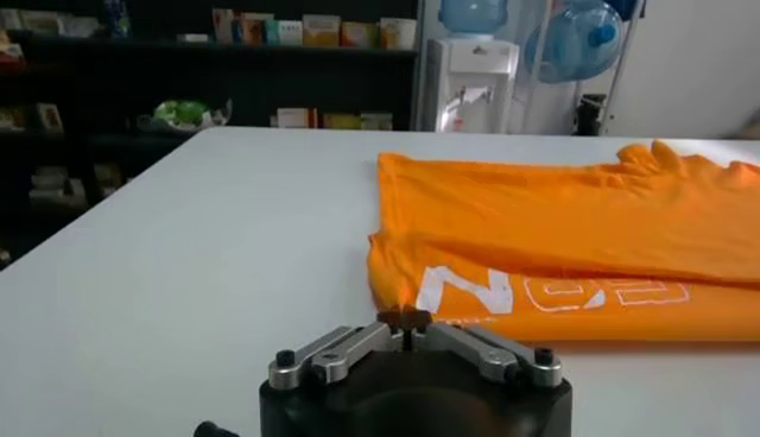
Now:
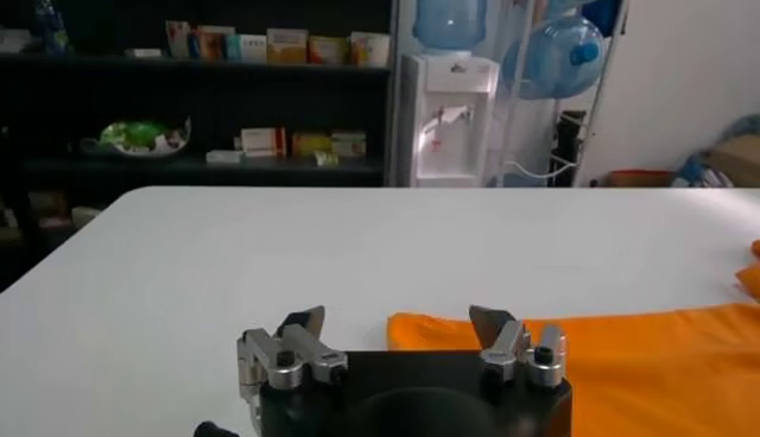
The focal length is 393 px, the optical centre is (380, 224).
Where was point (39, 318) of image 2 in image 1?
[162, 191]
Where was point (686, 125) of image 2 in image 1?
[711, 110]
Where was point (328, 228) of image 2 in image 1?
[360, 154]
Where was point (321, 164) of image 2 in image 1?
hidden
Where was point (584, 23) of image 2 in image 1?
[604, 7]
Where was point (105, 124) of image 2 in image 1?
[158, 102]
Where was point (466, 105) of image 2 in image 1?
[487, 85]
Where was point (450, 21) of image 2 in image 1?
[474, 6]
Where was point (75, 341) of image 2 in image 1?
[189, 201]
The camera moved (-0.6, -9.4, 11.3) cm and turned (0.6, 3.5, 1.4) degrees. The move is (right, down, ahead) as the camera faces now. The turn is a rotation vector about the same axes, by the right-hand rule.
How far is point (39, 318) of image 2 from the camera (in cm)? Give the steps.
Same point in image 1: (162, 191)
Lens distortion: small
Without the rotation = (162, 191) rotated by (-0.6, -3.5, -1.4) degrees = (129, 200)
Shift in y = 200 - 318 = -118 px
Pixels from centre = 200 - 224 = -24 px
Depth = (focal length * move down - pixels from centre * move ahead) / shift = (393 * (-9.4) - (-24) * 11.3) / (-118) = (-3694.2 - (-271.2)) / (-118) = -3423 / (-118) = 29.0 cm
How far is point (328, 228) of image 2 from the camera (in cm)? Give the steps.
Same point in image 1: (360, 154)
Lens distortion: small
Without the rotation = (360, 154) rotated by (-0.6, -3.5, -1.4) degrees = (334, 159)
Shift in y = 159 - 228 = -69 px
Pixels from centre = 159 - 224 = -65 px
Depth = (focal length * move down - pixels from centre * move ahead) / shift = (393 * (-9.4) - (-65) * 11.3) / (-69) = (-3694.2 - (-734.5)) / (-69) = -2959.7 / (-69) = 42.9 cm
